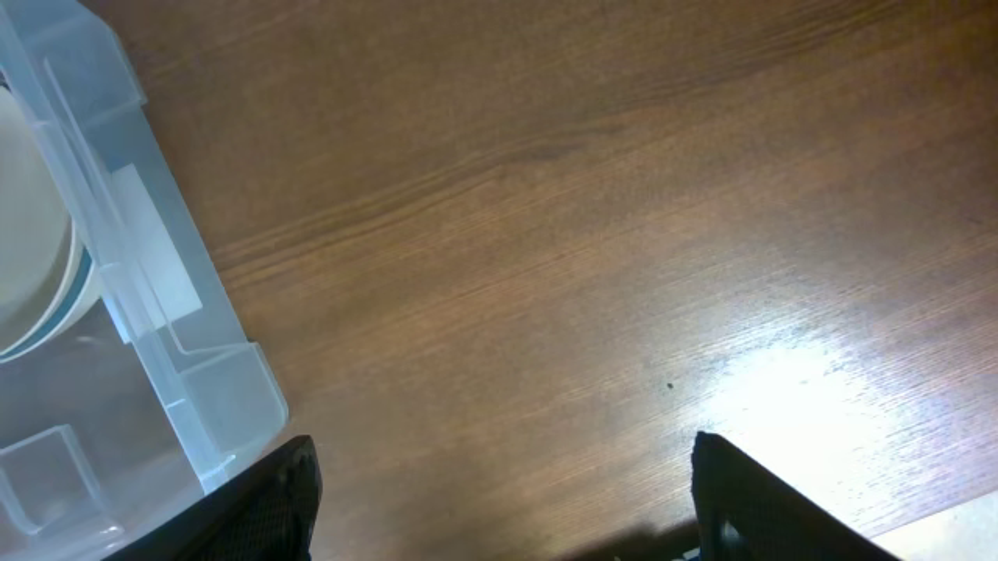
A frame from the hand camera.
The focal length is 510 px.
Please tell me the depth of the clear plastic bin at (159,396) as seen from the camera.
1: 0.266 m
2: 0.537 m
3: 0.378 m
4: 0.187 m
1
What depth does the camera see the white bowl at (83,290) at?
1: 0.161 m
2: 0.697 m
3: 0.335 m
3
